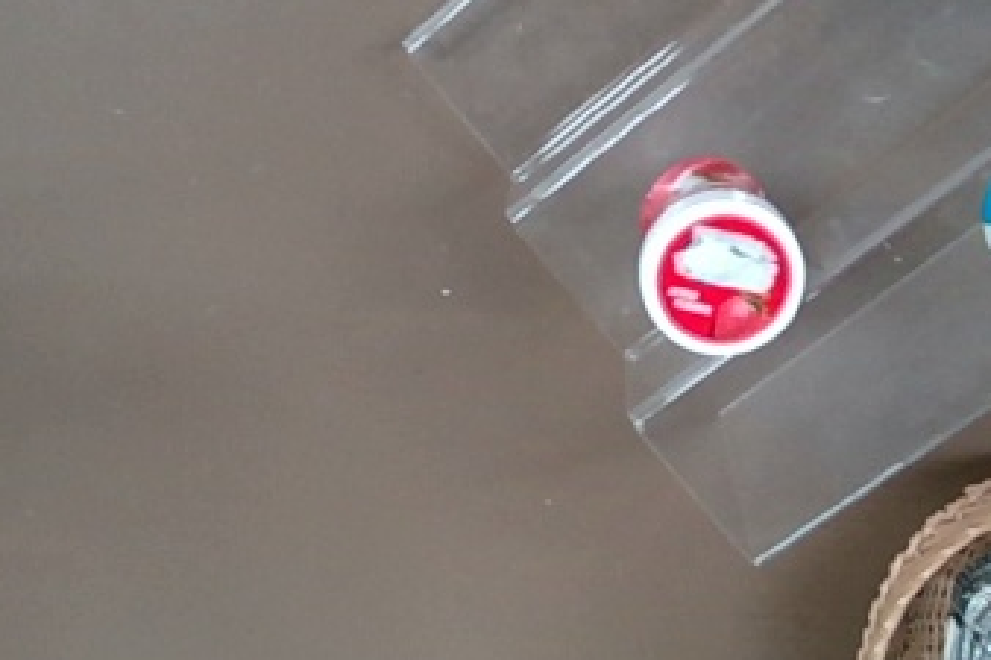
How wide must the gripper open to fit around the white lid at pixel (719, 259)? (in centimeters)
The width of the white lid at pixel (719, 259) is 5.4cm.
